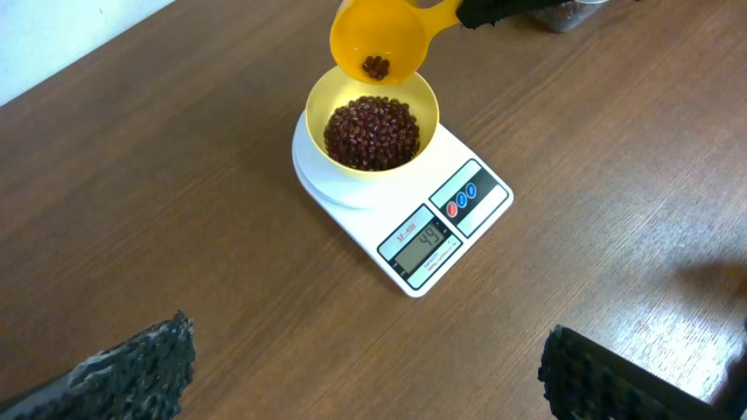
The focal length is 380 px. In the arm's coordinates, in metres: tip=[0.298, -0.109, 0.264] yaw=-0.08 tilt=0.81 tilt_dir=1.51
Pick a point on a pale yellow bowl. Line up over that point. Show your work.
Pale yellow bowl: pixel (339, 89)
Where the gripper would land: (377, 349)
Gap right in the picture: about -0.039 m
Gap up in the picture: about 0.241 m
Picture right, in the arm's axes = (cos(yaw), sin(yaw)) = (cos(-0.08), sin(-0.08)) = (0.997, -0.080)
Picture up, in the arm's axes = (-sin(yaw), cos(yaw)) = (0.080, 0.997)
Move = gap right * picture right + gap up * picture up = -0.039 * (0.997, -0.080) + 0.241 * (0.080, 0.997) = (-0.020, 0.243) m
Goal = tip + move = (0.298, -0.109) + (-0.020, 0.243) = (0.278, 0.134) m
Length of the move = sqrt((-0.020)^2 + 0.243^2) = 0.244 m
Lined up already (within 0.02 m)? 0.244 >= 0.02, so no
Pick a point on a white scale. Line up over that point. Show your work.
White scale: pixel (416, 217)
Where the gripper would land: (377, 349)
Gap right in the picture: about 0.037 m
Gap up in the picture: about 0.123 m
Picture right, in the arm's axes = (cos(yaw), sin(yaw)) = (cos(-0.08), sin(-0.08)) = (0.997, -0.080)
Picture up, in the arm's axes = (-sin(yaw), cos(yaw)) = (0.080, 0.997)
Move = gap right * picture right + gap up * picture up = 0.037 * (0.997, -0.080) + 0.123 * (0.080, 0.997) = (0.047, 0.120) m
Goal = tip + move = (0.298, -0.109) + (0.047, 0.120) = (0.345, 0.011) m
Length of the move = sqrt(0.047^2 + 0.120^2) = 0.129 m
Lined up already (within 0.02 m)? 0.129 >= 0.02, so no
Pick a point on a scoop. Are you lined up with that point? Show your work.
Scoop: pixel (385, 28)
Where the gripper would land: (377, 349)
Gap right in the picture: about 0.005 m
Gap up in the picture: about 0.198 m
Picture right, in the arm's axes = (cos(yaw), sin(yaw)) = (cos(-0.08), sin(-0.08)) = (0.997, -0.080)
Picture up, in the arm's axes = (-sin(yaw), cos(yaw)) = (0.080, 0.997)
Move = gap right * picture right + gap up * picture up = 0.005 * (0.997, -0.080) + 0.198 * (0.080, 0.997) = (0.021, 0.197) m
Goal = tip + move = (0.298, -0.109) + (0.021, 0.197) = (0.319, 0.088) m
Length of the move = sqrt(0.021^2 + 0.197^2) = 0.198 m
Lined up (within 0.02 m)? 0.198 >= 0.02, so no
